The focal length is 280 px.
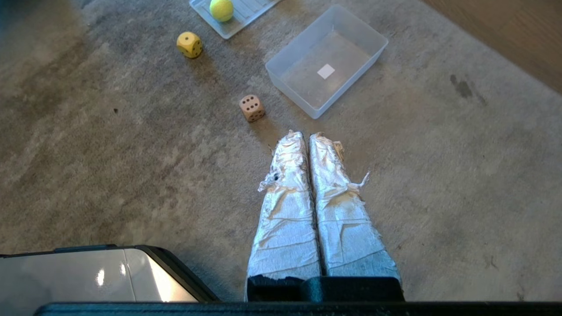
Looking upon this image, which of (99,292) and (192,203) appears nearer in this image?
(99,292)

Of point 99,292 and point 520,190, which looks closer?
point 99,292

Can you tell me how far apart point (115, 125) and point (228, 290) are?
1.676 feet

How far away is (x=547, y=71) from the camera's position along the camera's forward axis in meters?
0.74

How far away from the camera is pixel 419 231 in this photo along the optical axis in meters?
0.63

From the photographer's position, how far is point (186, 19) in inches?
32.51

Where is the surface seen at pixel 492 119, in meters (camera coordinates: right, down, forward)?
(0.526, -0.101, 0.702)

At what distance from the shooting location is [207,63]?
0.78m

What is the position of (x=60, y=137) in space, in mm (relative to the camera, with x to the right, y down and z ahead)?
(-583, -60, 737)

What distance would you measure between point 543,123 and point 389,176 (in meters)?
0.42

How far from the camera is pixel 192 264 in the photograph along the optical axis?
632mm

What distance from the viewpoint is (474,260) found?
0.61m

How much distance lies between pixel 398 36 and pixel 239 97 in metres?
0.47

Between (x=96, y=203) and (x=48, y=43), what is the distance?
1.726 feet

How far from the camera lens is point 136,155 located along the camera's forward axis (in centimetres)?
71.2

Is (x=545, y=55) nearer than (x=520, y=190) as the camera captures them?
No

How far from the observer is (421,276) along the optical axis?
1.996 ft

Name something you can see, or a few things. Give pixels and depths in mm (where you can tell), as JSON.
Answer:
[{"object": "yellow die", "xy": [190, 45], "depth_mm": 741}, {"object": "empty clear box", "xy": [281, 77]}, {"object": "tan die", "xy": [252, 107], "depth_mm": 680}]
